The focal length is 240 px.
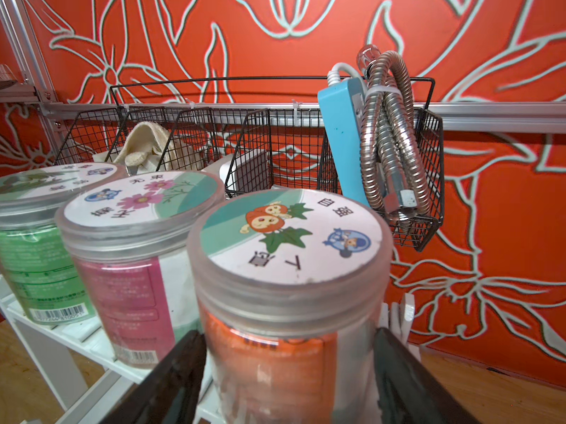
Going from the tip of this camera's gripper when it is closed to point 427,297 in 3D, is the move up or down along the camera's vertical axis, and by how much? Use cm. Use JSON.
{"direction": "down", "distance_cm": 9.8}

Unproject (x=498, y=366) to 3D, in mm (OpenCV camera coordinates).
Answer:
(397, 265, 435)

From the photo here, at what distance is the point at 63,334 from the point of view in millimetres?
166

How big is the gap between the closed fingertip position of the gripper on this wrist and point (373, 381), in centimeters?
4.4

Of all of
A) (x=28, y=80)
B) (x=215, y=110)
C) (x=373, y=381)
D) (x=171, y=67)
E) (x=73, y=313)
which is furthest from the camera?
(x=28, y=80)

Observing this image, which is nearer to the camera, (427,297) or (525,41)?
(525,41)

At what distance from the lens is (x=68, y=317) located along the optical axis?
167 mm

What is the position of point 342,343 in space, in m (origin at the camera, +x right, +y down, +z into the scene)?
(0.018, 0.038, 0.074)

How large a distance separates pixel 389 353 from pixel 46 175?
0.791 ft

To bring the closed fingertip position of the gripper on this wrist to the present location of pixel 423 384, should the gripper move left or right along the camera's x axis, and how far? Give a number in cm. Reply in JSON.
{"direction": "right", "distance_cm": 3.6}

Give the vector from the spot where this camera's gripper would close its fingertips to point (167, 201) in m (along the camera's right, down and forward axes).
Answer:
(-0.062, -0.054, 0.027)

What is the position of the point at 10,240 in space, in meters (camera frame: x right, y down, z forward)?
(-0.160, 0.016, 0.142)

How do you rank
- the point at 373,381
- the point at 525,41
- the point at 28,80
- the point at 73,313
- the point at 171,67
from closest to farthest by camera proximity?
the point at 373,381 < the point at 73,313 < the point at 525,41 < the point at 171,67 < the point at 28,80

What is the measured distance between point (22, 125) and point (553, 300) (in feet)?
3.60

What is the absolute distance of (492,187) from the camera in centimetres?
33.5

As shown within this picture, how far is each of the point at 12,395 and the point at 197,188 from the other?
1.815 ft

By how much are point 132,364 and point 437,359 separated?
0.49 meters

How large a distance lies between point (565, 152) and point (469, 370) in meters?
0.35

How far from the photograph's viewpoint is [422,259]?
415 millimetres

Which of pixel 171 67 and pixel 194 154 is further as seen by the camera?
pixel 171 67

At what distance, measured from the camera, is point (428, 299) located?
43.7 cm

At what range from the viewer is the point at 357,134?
0.755 ft

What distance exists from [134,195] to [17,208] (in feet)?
0.23

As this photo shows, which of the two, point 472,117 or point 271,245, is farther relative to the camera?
point 472,117

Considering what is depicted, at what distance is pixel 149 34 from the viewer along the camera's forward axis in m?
0.43

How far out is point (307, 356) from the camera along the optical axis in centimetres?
7.1

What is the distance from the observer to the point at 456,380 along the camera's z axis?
398 mm
